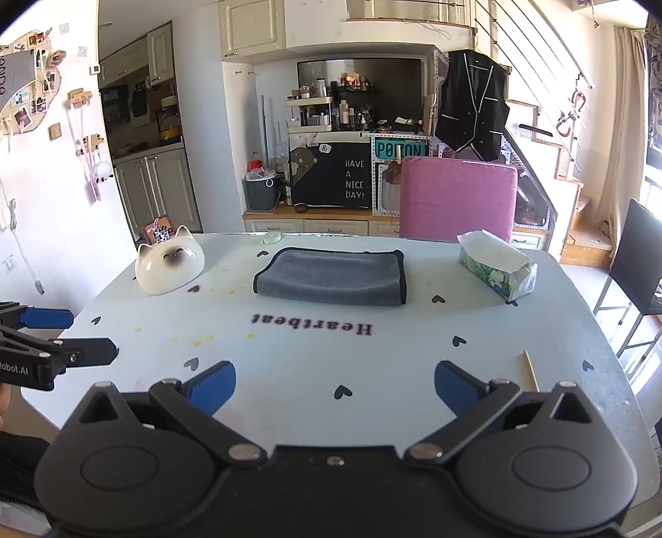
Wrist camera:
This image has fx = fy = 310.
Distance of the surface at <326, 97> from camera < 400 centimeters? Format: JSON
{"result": true}
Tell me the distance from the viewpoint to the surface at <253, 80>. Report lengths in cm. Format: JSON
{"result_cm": 206.2}
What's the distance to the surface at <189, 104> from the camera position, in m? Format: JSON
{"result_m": 1.840}
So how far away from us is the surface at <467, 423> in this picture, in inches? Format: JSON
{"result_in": 2.6}
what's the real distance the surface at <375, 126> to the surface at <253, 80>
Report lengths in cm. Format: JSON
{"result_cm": 111.5}
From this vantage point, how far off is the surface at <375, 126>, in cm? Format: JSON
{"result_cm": 206.5}
